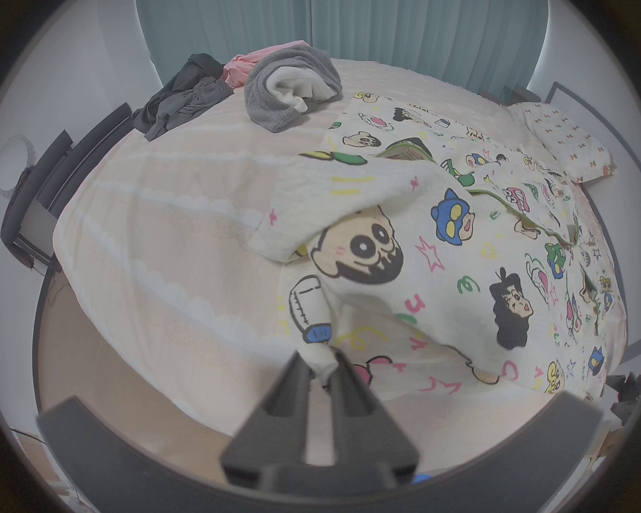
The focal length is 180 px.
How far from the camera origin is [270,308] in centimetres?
9.9

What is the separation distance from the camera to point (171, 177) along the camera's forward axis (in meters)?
0.164

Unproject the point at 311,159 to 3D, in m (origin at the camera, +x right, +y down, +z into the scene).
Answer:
(-0.004, -0.041, 0.069)

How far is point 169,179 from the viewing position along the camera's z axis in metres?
0.163

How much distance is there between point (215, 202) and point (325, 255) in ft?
0.419

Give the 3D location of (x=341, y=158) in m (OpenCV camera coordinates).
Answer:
(0.010, -0.045, 0.074)

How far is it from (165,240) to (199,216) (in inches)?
1.50

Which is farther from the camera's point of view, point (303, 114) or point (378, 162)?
point (303, 114)

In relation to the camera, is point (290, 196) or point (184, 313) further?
point (184, 313)

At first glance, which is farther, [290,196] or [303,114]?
[303,114]

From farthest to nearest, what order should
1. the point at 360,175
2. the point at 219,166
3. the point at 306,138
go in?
the point at 306,138 > the point at 219,166 > the point at 360,175

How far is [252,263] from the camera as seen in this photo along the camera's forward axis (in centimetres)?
11.2

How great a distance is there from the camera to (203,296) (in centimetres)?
10.2

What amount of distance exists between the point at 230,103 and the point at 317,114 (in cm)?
23.4

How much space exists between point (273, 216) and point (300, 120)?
8.81 inches

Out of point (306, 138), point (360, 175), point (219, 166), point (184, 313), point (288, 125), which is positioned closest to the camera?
point (360, 175)

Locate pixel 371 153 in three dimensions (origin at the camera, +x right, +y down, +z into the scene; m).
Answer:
(0.053, -0.106, 0.162)

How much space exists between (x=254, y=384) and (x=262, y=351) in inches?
0.78

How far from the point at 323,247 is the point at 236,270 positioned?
7.1 cm

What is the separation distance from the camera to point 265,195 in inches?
5.55

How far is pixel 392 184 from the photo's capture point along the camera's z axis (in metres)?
0.072

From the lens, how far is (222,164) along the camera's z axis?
0.168 meters

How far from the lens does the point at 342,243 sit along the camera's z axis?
66 millimetres
